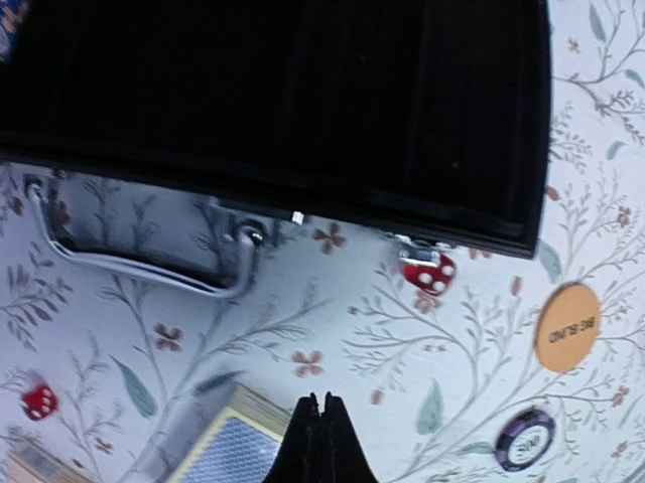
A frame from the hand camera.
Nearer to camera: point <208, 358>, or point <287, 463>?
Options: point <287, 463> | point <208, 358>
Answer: point <287, 463>
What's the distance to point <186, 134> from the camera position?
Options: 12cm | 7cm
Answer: 12cm
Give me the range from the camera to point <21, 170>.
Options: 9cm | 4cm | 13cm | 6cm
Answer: 13cm
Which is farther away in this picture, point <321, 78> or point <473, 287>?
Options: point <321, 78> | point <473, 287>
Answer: point <473, 287>
